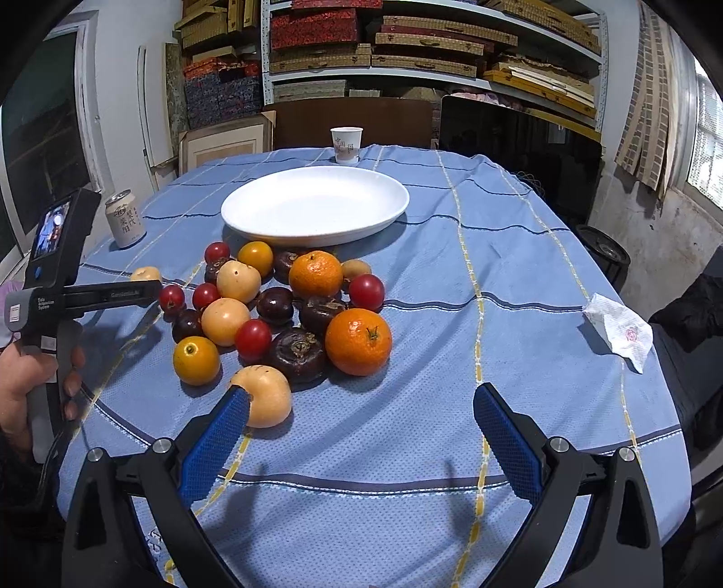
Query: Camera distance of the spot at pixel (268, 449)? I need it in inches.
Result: 5.9 inches
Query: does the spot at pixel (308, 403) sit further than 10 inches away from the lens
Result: no
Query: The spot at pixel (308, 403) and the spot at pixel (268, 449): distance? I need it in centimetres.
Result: 4.2 centimetres
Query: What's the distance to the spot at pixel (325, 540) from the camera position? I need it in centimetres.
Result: 10.5 centimetres
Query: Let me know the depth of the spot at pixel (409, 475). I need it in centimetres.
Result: 13.7 centimetres
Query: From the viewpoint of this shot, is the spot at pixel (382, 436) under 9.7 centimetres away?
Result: no
